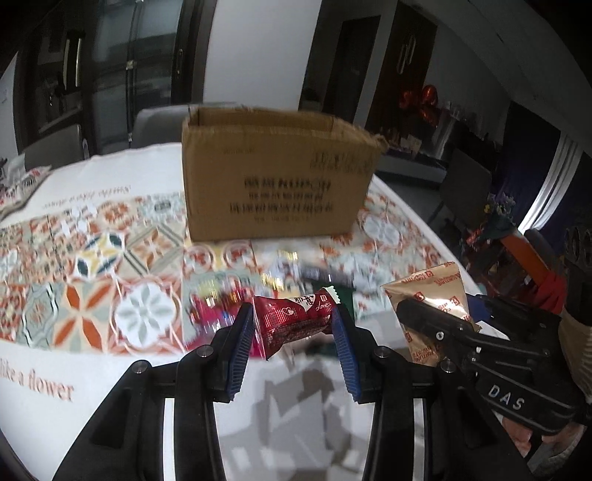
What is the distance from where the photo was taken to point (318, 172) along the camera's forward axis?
0.248m

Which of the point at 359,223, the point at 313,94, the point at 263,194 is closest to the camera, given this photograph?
the point at 263,194

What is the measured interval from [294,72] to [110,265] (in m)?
1.400

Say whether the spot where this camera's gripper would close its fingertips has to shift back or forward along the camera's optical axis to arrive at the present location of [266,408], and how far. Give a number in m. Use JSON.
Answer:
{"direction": "forward", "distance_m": 0.030}

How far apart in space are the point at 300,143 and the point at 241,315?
18.4 centimetres

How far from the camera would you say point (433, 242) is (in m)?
0.388

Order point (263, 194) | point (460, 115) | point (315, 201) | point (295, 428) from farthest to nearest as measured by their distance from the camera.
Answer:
1. point (460, 115)
2. point (315, 201)
3. point (263, 194)
4. point (295, 428)

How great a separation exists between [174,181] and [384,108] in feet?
8.389

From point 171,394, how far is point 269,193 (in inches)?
8.90

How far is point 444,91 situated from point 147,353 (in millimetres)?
3498

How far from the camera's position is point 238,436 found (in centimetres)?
13.7

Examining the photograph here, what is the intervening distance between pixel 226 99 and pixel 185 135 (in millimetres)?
1222

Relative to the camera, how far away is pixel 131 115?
984mm

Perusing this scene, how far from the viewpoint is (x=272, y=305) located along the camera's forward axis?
114mm

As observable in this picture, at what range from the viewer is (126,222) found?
0.938 ft

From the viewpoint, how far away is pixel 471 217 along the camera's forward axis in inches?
43.70

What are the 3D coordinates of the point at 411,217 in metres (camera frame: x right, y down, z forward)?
(0.253, -0.073, 0.438)

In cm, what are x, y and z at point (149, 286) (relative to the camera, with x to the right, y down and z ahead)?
(-16.5, 4.0, 22.2)

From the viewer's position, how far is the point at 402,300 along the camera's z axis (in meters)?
0.152

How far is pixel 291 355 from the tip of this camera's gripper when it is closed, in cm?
9.6

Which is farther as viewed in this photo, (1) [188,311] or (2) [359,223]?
(2) [359,223]

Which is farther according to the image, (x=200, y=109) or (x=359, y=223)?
(x=359, y=223)

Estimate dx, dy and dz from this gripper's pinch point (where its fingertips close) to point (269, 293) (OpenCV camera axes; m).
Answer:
(-0.026, 0.011, 0.114)

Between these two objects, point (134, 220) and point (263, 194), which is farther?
point (134, 220)

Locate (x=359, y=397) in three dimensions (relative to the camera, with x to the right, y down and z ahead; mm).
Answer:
(22, 49, 62)

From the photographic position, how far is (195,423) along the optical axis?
0.143ft

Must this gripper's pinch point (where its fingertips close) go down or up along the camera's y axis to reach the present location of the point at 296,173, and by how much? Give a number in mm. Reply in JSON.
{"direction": "up", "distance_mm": 121}
